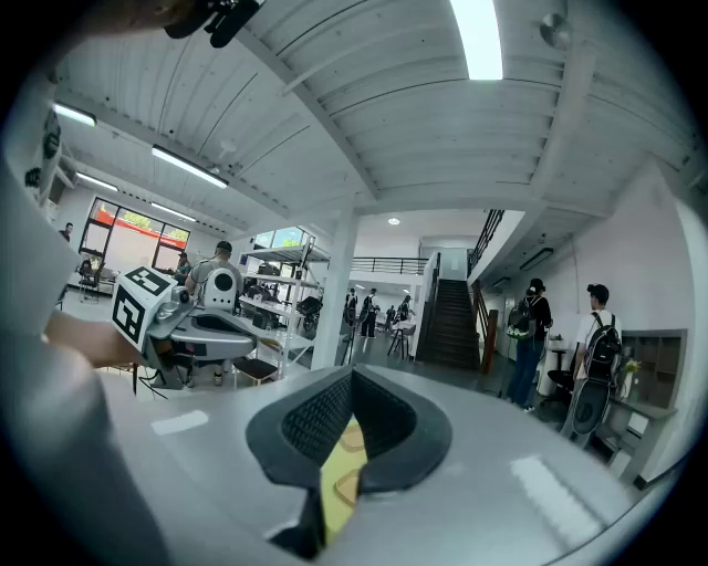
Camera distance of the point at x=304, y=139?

1.369 m

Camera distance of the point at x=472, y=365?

2.745 m

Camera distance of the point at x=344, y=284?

2.239 m

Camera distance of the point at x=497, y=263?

2.947 m

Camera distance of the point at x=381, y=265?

7.692 m

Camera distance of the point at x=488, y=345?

2.578 m

